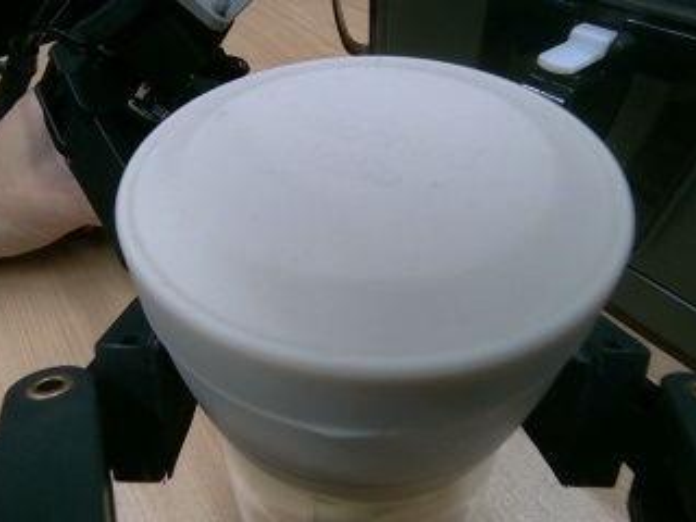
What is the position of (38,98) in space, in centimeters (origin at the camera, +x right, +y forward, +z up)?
(-10.4, 14.9, 5.5)

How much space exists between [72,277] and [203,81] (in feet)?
0.318

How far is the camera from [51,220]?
16.3cm

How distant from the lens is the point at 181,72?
5.84 inches

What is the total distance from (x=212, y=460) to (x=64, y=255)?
0.118 m

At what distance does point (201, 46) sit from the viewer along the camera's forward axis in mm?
144

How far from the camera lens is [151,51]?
142mm

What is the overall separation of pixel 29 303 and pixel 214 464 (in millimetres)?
106

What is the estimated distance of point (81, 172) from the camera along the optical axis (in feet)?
0.483

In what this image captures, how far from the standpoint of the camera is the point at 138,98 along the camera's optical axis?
15.0 cm

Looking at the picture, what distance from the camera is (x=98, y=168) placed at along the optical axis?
143 mm

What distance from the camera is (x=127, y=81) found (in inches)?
5.83

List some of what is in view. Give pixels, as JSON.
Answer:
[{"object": "jar", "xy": [375, 251]}]

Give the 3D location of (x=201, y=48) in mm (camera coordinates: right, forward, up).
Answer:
(-46, 145, 67)
